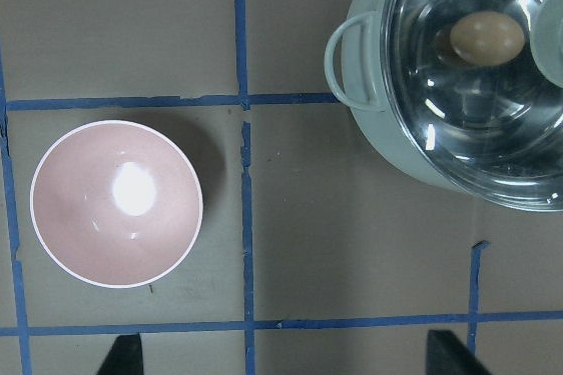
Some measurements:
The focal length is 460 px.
How far vertically does the egg at <486, 37> sit from the gripper's forward line, in the gripper's own frame? A rough figure will do. Up 13cm.
What's the sideways correction so the jaws line up with the lid? A rough figure will do. Right 14cm.
What lateral offset do the fingertips have to make up to be aligned with the egg at <486, 37>? A rough figure will do. Right 14cm.
How far away along the pointing direction is the lid from the gripper fingertips? A rough figure will do. Approx. 16cm.
